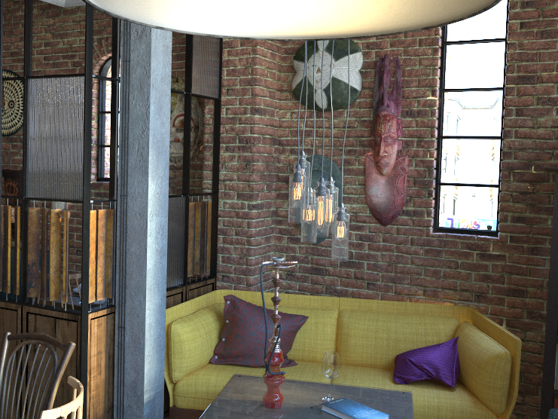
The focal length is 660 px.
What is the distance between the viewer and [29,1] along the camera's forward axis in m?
3.53

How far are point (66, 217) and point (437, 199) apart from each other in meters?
2.42

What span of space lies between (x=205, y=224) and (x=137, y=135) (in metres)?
1.15

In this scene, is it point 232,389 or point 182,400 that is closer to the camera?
point 232,389

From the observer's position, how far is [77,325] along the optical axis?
11.4 feet

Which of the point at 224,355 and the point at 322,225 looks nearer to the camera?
the point at 322,225

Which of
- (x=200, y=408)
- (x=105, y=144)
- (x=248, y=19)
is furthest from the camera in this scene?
(x=105, y=144)

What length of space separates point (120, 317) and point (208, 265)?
1079 mm

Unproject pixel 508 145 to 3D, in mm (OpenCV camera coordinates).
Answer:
(1419, -401, 4223)

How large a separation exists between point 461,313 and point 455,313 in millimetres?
37

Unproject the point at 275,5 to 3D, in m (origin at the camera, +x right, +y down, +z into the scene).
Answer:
(-0.01, -0.34, 1.09)

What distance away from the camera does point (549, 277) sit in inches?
152

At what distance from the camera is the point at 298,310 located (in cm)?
443

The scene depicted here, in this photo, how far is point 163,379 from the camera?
12.4 ft

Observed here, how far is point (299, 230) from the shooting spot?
15.9 ft

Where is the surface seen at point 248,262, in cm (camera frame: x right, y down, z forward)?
(-21, 37, 462)

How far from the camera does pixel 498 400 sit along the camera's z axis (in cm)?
363

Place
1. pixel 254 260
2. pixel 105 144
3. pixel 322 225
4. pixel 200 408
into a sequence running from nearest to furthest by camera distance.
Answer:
1. pixel 322 225
2. pixel 200 408
3. pixel 254 260
4. pixel 105 144

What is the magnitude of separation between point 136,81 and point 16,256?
120cm

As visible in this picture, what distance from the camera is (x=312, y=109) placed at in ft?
15.6

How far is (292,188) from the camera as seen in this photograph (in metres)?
3.02

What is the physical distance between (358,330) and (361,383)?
456 millimetres

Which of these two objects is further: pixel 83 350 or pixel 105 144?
pixel 105 144
